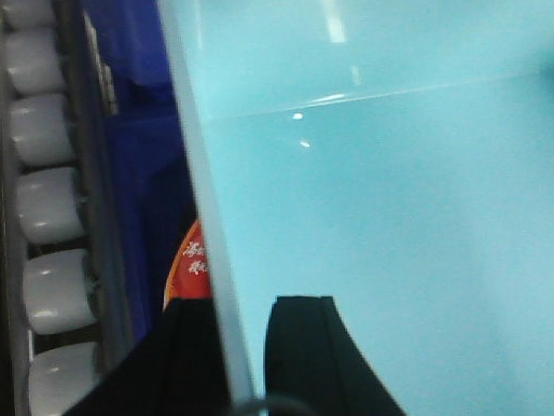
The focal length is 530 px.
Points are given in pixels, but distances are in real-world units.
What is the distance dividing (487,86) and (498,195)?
5.8 centimetres

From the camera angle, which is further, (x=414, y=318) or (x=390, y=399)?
(x=414, y=318)

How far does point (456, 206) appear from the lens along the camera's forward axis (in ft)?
0.75

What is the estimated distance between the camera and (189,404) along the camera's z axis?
7.8cm

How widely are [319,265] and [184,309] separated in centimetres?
12.3

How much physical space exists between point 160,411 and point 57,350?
178mm

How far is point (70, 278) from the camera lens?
23.7 centimetres

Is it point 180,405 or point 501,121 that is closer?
point 180,405

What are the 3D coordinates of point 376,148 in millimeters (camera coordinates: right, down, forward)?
(44, -26, 237)

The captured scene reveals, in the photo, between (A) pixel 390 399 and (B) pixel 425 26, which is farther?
(B) pixel 425 26

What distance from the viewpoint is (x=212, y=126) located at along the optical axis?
0.781 ft

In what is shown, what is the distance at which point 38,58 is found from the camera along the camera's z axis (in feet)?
0.89

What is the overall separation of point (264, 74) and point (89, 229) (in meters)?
0.11

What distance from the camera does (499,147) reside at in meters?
0.24

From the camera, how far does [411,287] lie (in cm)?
21.8

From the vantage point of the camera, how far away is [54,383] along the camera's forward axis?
22.3 cm

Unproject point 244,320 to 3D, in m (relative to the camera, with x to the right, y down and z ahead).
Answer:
(-0.013, 0.045, 0.213)

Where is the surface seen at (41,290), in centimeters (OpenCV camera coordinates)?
(-10.5, 3.7, 23.5)

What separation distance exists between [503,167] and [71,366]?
0.669 feet

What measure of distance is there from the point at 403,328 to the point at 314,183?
67 millimetres

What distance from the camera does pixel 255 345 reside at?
204mm
